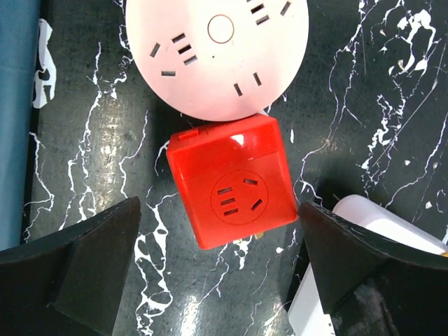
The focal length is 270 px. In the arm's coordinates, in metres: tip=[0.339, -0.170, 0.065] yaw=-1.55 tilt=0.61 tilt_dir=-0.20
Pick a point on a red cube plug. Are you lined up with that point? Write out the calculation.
Red cube plug: pixel (229, 166)
Going straight down, the gripper lands at: (221, 205)
Offset right in the picture ≈ 0.002 m
Offset up in the picture ≈ 0.023 m
Picture right, in the arm's axes = (cos(yaw), sin(yaw)) = (cos(-1.55), sin(-1.55)) = (0.021, -1.000)
Picture up, in the arm's axes = (-sin(yaw), cos(yaw)) = (1.000, 0.021)
Move = offset right · picture right + offset up · picture up = 0.002 · (0.021, -1.000) + 0.023 · (1.000, 0.021) = (0.023, -0.002) m
Target = tip + move = (0.339, -0.170) + (0.023, -0.002) = (0.362, -0.172) m
Distance to move = √(0.023² + (-0.002)²) = 0.023 m
Lined up (within 0.02 m)? 0.023 ≥ 0.02, so no
